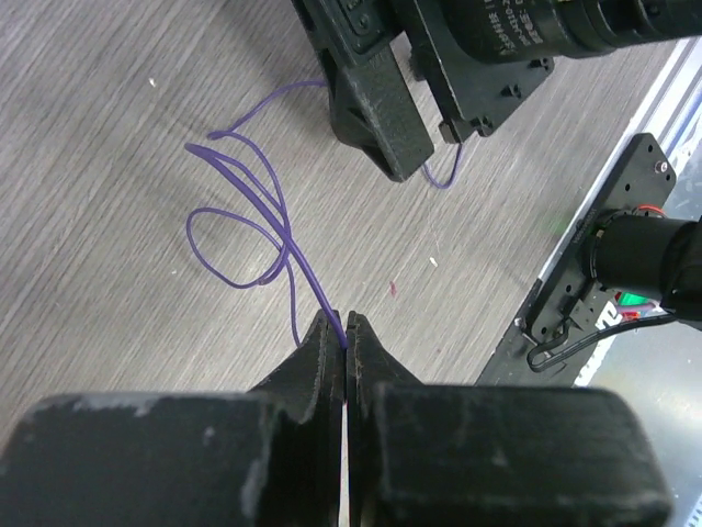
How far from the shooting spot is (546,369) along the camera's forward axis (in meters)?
0.365

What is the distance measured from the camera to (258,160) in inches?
8.98

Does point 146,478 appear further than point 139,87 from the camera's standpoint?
No

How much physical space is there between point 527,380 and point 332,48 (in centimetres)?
31.2

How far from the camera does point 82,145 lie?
192 millimetres

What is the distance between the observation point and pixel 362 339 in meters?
0.110

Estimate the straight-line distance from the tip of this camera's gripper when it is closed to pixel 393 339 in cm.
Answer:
14.8

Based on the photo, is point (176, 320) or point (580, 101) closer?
point (176, 320)

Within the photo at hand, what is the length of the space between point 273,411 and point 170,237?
203mm

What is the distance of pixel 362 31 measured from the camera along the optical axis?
0.143m

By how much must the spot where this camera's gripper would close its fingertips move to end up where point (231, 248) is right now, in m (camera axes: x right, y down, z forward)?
(-0.061, -0.027, 0.082)

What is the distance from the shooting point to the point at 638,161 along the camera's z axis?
0.356 meters

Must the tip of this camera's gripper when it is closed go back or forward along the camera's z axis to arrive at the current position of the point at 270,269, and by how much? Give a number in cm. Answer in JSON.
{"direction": "forward", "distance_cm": 9.1}

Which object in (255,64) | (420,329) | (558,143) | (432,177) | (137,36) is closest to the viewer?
(137,36)

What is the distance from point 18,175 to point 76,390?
0.104 m

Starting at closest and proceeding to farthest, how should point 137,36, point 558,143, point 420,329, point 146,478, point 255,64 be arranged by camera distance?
point 146,478
point 137,36
point 255,64
point 420,329
point 558,143

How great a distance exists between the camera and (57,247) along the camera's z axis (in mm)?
195

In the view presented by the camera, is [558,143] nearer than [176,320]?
No

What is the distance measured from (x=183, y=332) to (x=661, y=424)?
0.515 metres

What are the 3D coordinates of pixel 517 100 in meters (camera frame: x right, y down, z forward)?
(0.066, -0.066, 0.170)

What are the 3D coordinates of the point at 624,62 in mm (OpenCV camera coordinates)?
(216, -161, 338)

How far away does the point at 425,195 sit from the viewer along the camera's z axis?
279 millimetres

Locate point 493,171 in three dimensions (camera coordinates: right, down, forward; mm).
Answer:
(98, -66, 300)

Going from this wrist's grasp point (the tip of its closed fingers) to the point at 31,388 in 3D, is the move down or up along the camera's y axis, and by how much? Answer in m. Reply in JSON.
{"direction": "down", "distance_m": 0.040}

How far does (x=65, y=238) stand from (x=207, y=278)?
6.7cm

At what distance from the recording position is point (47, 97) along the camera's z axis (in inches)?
7.21

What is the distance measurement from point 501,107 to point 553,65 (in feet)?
0.114
